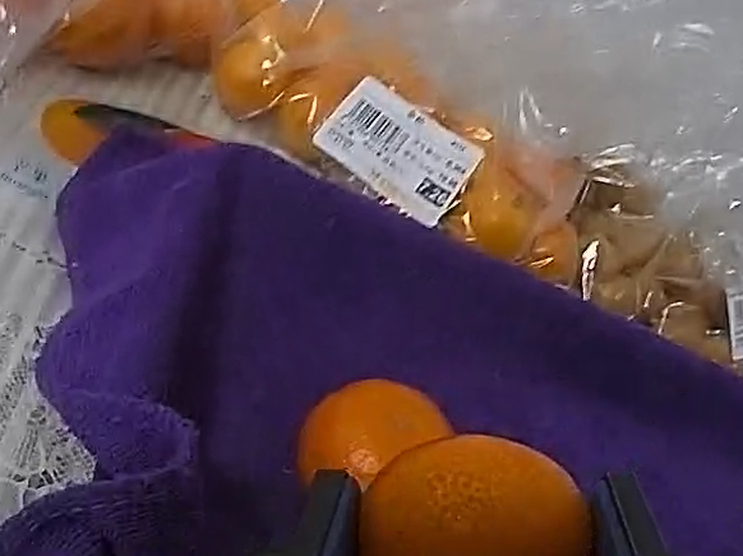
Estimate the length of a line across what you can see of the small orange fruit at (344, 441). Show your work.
Real size ≈ 3.6 cm
Opposite edges: (297, 470), (424, 394)
Apparent size = √((424 - 297)² + (470 - 394)²) = 148 px
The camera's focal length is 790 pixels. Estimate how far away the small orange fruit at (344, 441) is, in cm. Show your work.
Distance from the camera = focal length × real size / apparent size = 790 × 3.6 / 148 = 19.2 cm
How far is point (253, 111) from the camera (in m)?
0.29
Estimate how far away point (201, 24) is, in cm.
28.5
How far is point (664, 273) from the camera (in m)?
0.33
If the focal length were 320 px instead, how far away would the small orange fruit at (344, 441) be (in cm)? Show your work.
Distance from the camera = focal length × real size / apparent size = 320 × 3.6 / 148 = 7.8 cm
